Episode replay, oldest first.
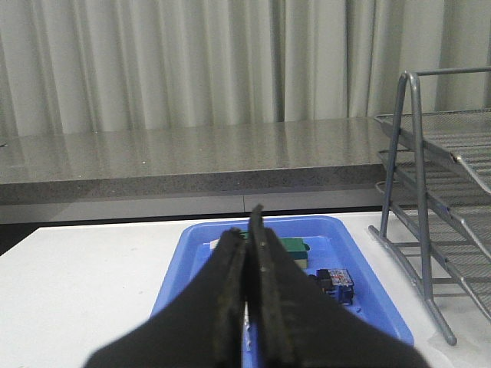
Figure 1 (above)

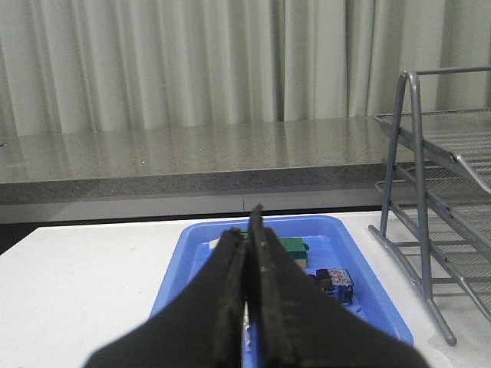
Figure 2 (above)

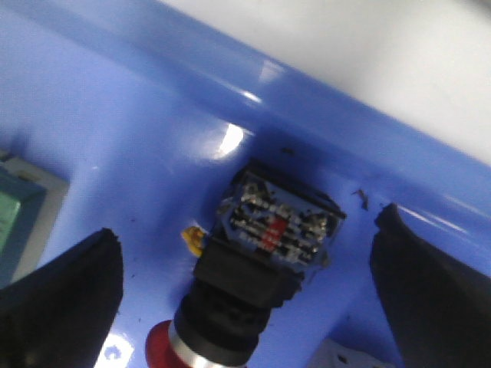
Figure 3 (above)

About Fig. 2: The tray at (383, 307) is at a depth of 39.8 cm.
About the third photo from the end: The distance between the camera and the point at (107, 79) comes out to 132.8 cm.
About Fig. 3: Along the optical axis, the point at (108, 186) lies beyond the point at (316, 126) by 2.3 cm.
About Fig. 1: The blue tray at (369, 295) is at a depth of 43.4 cm.
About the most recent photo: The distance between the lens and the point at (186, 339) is 11.8 cm.
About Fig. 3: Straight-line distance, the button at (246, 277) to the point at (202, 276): 1.3 cm.
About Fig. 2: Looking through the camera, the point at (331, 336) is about 6.5 cm away.
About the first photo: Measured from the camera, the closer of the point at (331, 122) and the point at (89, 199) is the point at (89, 199).
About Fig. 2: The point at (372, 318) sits 41.2 cm from the camera.
